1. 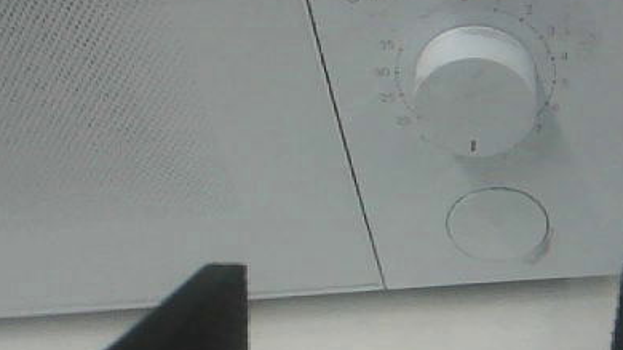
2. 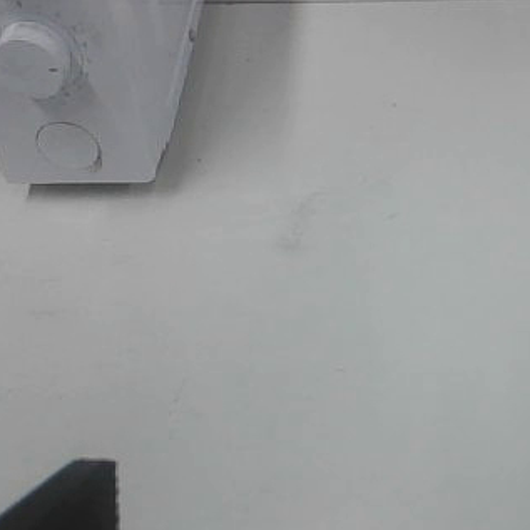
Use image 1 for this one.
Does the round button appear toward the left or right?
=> Right.
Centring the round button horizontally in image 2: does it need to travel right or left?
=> Right.
